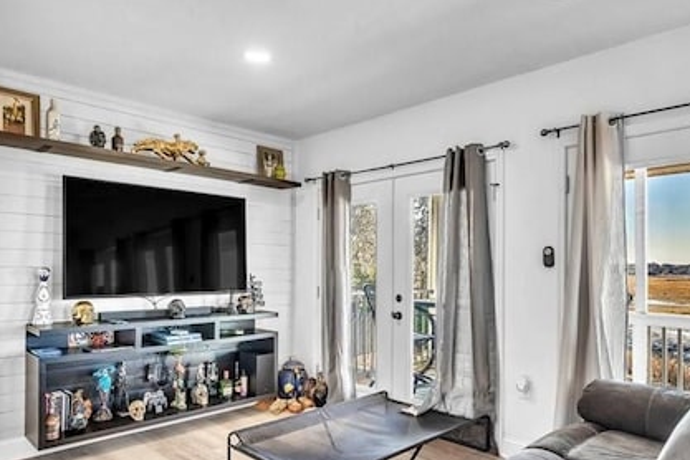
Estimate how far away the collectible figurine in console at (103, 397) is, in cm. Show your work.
Edge pixels: (103, 367), (103, 421)
Physical size: about 39.8 cm
Apparent size = 421 - 367 = 54 px
Focal length: about 490 px
Distance = focal length * physical size / apparent size = 490 * 39.8 / 54 = 361.1 cm
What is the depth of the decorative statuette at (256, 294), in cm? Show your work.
Edge pixels: (254, 274), (259, 309)
Physical size: about 33.9 cm
Apparent size = sqrt((259 - 254)^2 + (309 - 274)^2) = 35 px
Distance = focal length * physical size / apparent size = 490 * 33.9 / 35 = 474.6 cm
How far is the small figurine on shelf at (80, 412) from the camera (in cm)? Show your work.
Edge pixels: (80, 388), (78, 430)
Physical size: about 28.6 cm
Apparent size = sqrt((80 - 78)^2 + (430 - 388)^2) = 42 px
Distance = focal length * physical size / apparent size = 490 * 28.6 / 42 = 333.7 cm
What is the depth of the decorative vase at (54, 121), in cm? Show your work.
Edge pixels: (53, 98), (53, 139)
Physical size: about 28.0 cm
Apparent size = 139 - 98 = 41 px
Distance = focal length * physical size / apparent size = 490 * 28.0 / 41 = 334.6 cm
